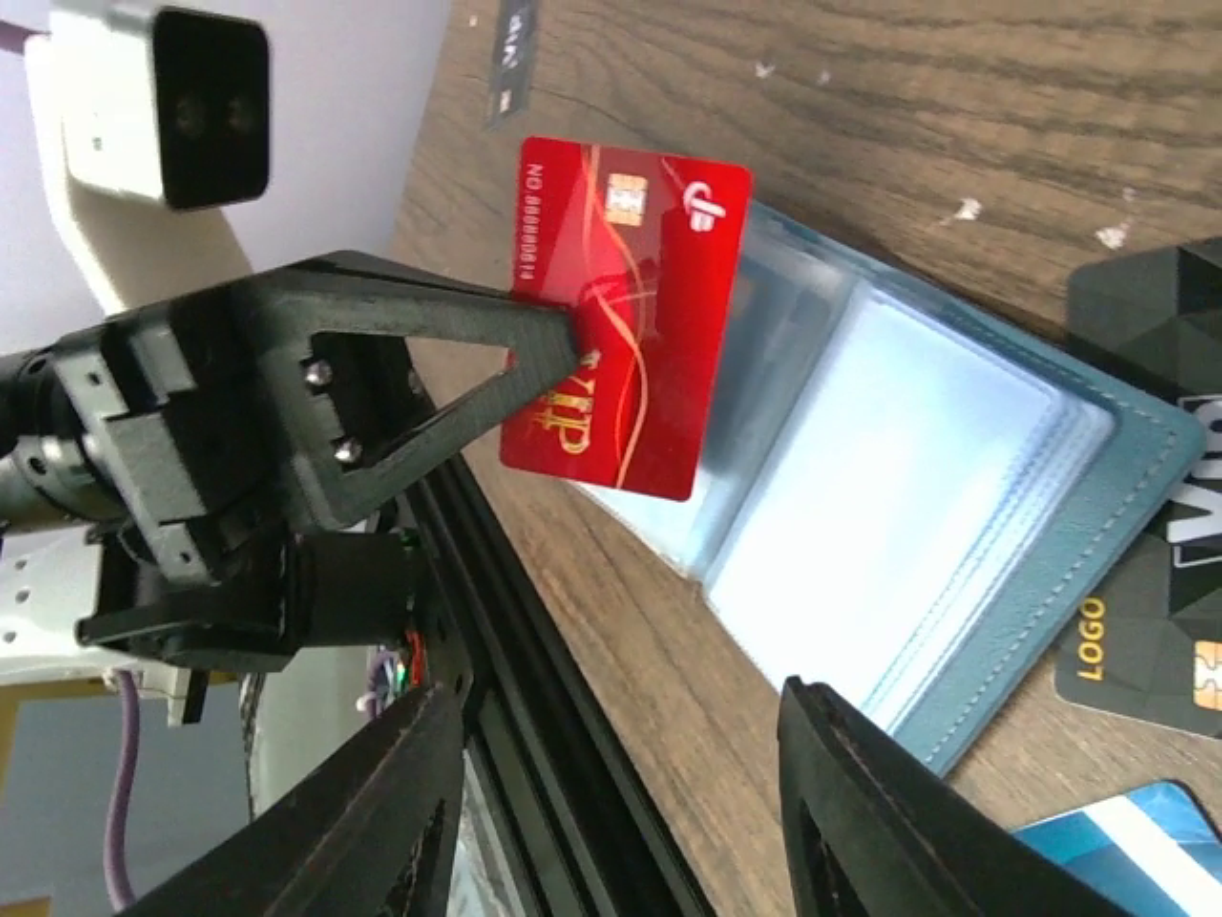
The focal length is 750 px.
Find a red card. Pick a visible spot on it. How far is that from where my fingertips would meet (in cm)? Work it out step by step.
Where the fingertips would meet: at (619, 727), depth ≈ 9.5 cm
Red card: at (631, 234), depth ≈ 17.3 cm
Ahead = object depth − fingertip depth = 17.3 − 9.5 = 7.8 cm
Right of the fingertips ≈ 0.4 cm
Down from the fingertips ≈ -8.6 cm
Distance = √(ahead² + right² + down²) = √(7.8² + 0.4² + (-8.6)²) = 11.6 cm
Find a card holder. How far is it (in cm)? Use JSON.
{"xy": [923, 482], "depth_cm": 15.9}
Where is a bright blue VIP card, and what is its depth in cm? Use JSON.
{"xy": [1142, 849], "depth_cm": 12.9}
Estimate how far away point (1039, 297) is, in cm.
15.3
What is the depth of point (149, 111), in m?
0.159
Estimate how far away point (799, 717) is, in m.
0.087
